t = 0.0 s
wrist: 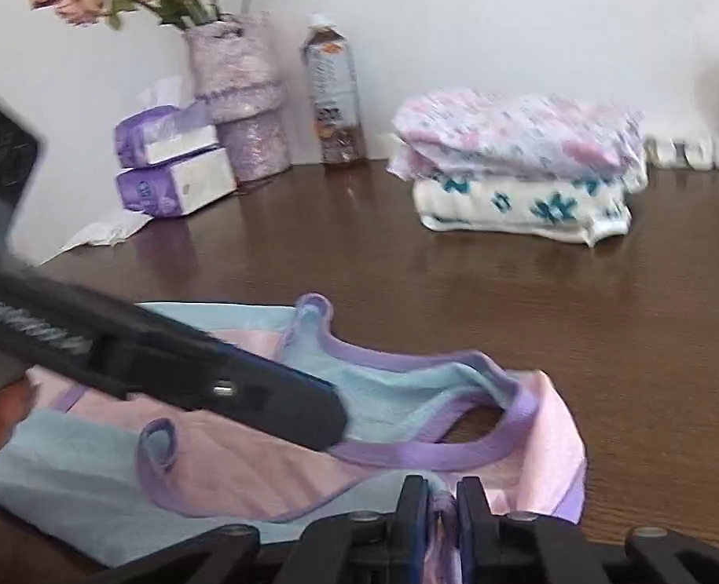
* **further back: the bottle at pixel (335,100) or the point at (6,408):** the bottle at pixel (335,100)
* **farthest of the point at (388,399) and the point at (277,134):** the point at (277,134)
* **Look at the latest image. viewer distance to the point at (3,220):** 20.6 cm
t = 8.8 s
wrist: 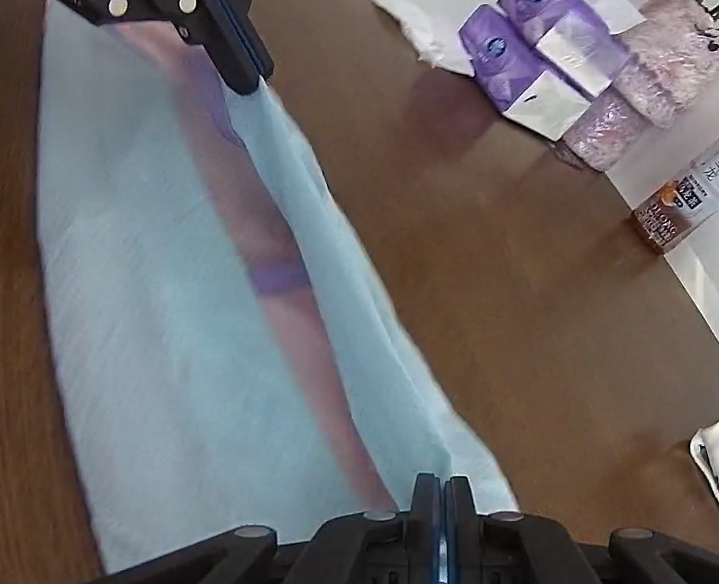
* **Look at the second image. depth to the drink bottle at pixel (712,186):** 54.8 cm
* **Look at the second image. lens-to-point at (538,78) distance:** 52.9 cm
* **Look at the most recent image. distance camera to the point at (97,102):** 23.9 cm
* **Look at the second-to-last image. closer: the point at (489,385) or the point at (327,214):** the point at (489,385)
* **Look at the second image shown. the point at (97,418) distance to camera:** 15.1 cm
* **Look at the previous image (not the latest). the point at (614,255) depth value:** 38.5 cm
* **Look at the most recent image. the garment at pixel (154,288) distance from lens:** 19.2 cm
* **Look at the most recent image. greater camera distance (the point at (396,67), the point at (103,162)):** the point at (396,67)
